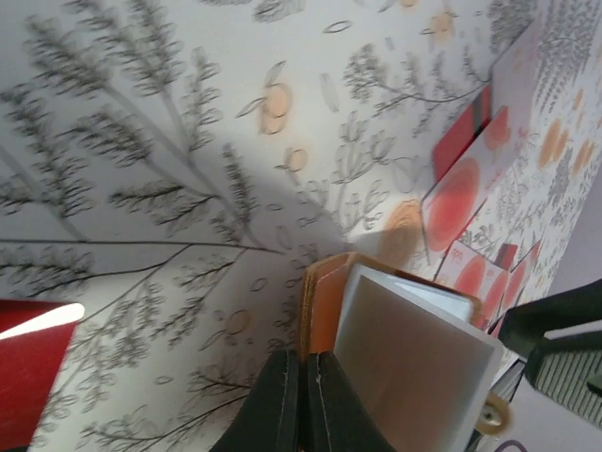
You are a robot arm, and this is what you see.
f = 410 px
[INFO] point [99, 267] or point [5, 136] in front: point [5, 136]
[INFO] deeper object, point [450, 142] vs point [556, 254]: point [556, 254]
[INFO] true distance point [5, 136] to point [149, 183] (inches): 1
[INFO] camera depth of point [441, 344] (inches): 5
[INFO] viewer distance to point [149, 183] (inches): 4
